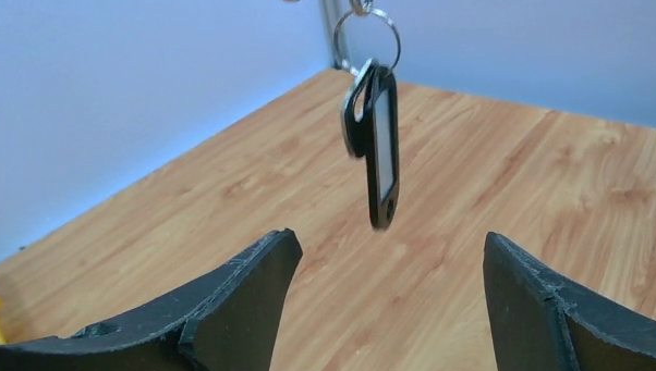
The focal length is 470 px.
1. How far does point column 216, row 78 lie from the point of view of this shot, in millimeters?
788 mm.
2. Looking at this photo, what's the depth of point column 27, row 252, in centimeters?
61.3 cm.
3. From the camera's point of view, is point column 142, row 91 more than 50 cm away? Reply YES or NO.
YES.
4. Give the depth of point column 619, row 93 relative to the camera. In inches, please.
25.5 in.
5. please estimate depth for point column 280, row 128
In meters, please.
0.763 m.
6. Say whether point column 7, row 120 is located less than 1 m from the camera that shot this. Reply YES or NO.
YES.
